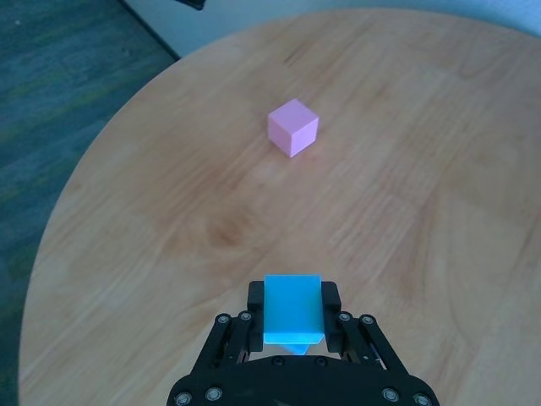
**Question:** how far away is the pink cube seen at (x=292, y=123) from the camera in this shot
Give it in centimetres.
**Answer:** The pink cube seen at (x=292, y=123) appears at a camera distance of 27.2 centimetres.

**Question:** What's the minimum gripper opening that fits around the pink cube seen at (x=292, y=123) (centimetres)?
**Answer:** The width of the pink cube seen at (x=292, y=123) is 4.3 centimetres.

